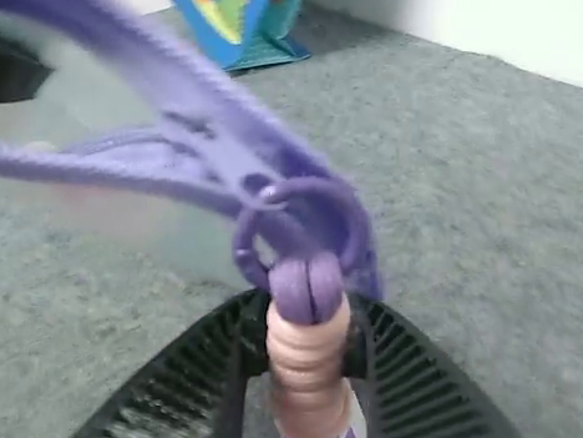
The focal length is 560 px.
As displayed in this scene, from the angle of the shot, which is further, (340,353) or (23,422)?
(23,422)

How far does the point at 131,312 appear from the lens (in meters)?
0.31

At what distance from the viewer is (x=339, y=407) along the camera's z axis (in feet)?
0.38

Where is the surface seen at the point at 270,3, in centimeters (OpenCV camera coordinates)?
(-1.9, -19.6, 50.8)

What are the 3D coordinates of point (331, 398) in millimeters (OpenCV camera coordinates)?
(8, 36, 113)

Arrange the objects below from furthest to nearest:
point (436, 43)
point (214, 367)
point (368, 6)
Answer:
1. point (368, 6)
2. point (436, 43)
3. point (214, 367)

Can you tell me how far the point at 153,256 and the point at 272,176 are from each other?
0.23m

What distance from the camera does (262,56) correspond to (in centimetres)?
53.1

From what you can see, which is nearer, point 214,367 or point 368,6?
point 214,367

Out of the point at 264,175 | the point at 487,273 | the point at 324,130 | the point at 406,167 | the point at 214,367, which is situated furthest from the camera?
the point at 324,130

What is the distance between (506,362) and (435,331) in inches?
1.44

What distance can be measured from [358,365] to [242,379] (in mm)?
22

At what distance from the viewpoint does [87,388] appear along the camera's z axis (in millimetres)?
277

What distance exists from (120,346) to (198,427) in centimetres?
22.2

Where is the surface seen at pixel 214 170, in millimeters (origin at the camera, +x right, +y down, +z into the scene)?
(-17, -11, 128)

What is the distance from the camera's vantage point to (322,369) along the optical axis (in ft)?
0.35

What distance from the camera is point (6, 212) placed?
0.39 metres

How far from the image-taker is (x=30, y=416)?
26.9cm

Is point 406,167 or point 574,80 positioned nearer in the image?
point 406,167

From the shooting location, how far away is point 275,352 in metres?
0.11

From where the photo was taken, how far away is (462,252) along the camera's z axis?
32.2 centimetres

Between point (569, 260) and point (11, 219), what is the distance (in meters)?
0.35

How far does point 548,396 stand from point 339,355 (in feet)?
0.59
